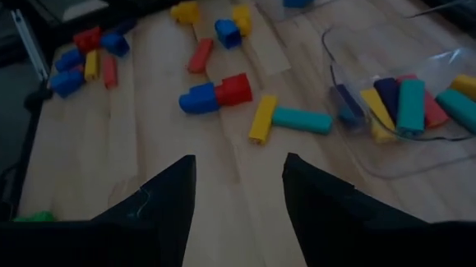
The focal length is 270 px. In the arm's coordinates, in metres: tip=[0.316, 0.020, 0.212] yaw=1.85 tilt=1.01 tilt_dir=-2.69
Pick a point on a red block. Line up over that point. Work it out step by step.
Red block: pixel (233, 90)
Spot straight below the gripper: (279, 256)
Offset right in the picture ~ -0.035 m
Offset up in the picture ~ 0.217 m
Picture right, in the arm's axes = (cos(yaw), sin(yaw)) = (cos(1.85), sin(1.85)) = (-0.276, 0.961)
Picture up, in the arm's axes = (-sin(yaw), cos(yaw)) = (-0.961, -0.276)
Move = offset right * picture right + offset up * picture up = -0.035 * (-0.276, 0.961) + 0.217 * (-0.961, -0.276) = (-0.199, -0.094) m
Target = tip + move = (0.316, 0.020) + (-0.199, -0.094) = (0.117, -0.074) m
Length of the move = sqrt((-0.199)**2 + (-0.094)**2) = 0.220 m
Lined up to begin with (within 0.02 m)? 0.220 >= 0.02, so no
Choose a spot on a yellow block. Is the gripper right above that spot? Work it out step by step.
Yellow block: pixel (261, 126)
Spot straight below the gripper: (279, 256)
Offset right in the picture ~ -0.003 m
Offset up in the picture ~ 0.160 m
Picture right, in the arm's axes = (cos(yaw), sin(yaw)) = (cos(1.85), sin(1.85)) = (-0.276, 0.961)
Picture up, in the arm's axes = (-sin(yaw), cos(yaw)) = (-0.961, -0.276)
Move = offset right * picture right + offset up * picture up = -0.003 * (-0.276, 0.961) + 0.160 * (-0.961, -0.276) = (-0.153, -0.047) m
Target = tip + move = (0.316, 0.020) + (-0.153, -0.047) = (0.163, -0.027) m
Length of the move = sqrt((-0.153)**2 + (-0.047)**2) = 0.160 m
Lined up (within 0.02 m)? 0.160 >= 0.02, so no
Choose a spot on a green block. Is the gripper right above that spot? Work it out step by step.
Green block: pixel (292, 118)
Spot straight below the gripper: (279, 256)
Offset right in the picture ~ 0.040 m
Offset up in the picture ~ 0.166 m
Picture right, in the arm's axes = (cos(yaw), sin(yaw)) = (cos(1.85), sin(1.85)) = (-0.276, 0.961)
Picture up, in the arm's axes = (-sin(yaw), cos(yaw)) = (-0.961, -0.276)
Move = offset right * picture right + offset up * picture up = 0.040 * (-0.276, 0.961) + 0.166 * (-0.961, -0.276) = (-0.171, -0.007) m
Target = tip + move = (0.316, 0.020) + (-0.171, -0.007) = (0.145, 0.013) m
Length of the move = sqrt((-0.171)**2 + (-0.007)**2) = 0.171 m
Lined up (within 0.02 m)? 0.171 >= 0.02, so no
